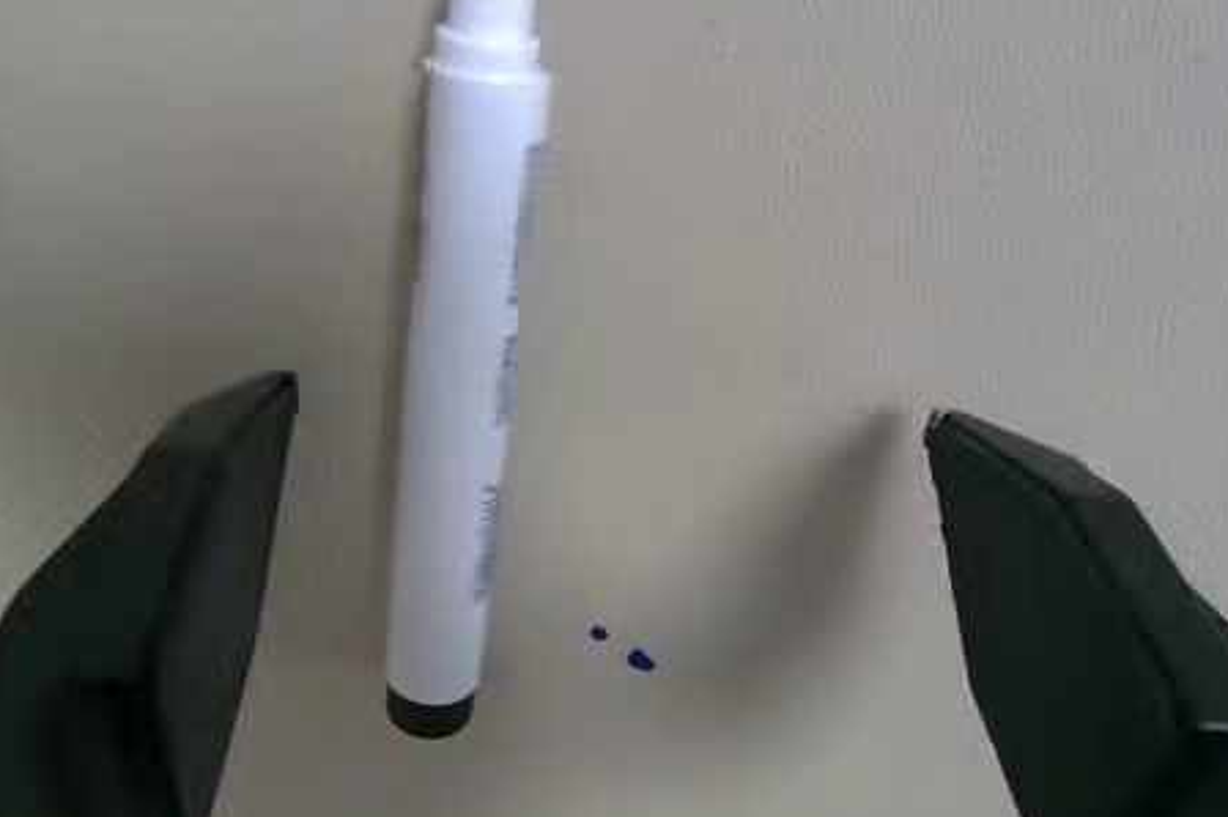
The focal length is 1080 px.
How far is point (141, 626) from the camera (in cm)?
8.1
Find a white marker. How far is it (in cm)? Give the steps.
Location: (483, 69)
Opposite edges: (413, 297), (517, 305)
Span in pixels = √((517 − 413)² + (305 − 297)²) = 104 px
True span ≈ 1.3 cm
Depth = focal length × true span / span in pixels = 1080 × 1.3 / 104 = 13.5 cm
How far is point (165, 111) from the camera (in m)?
0.139
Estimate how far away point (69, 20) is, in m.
0.137
